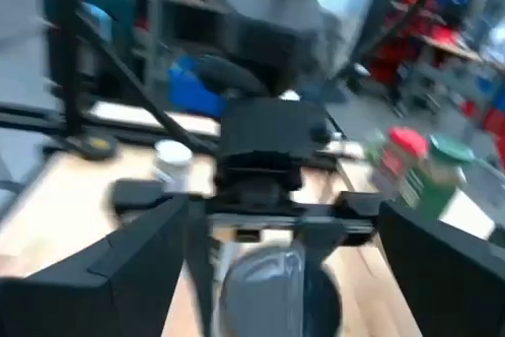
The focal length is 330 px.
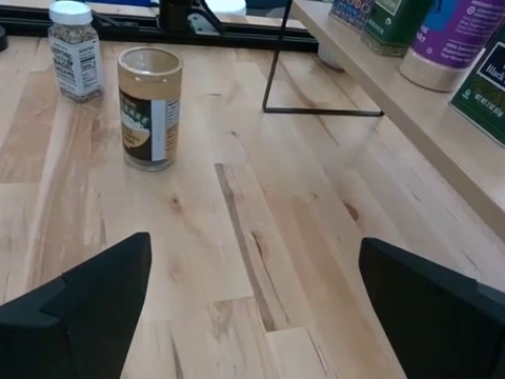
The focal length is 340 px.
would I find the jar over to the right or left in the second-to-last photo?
right
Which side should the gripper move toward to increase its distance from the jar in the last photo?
right
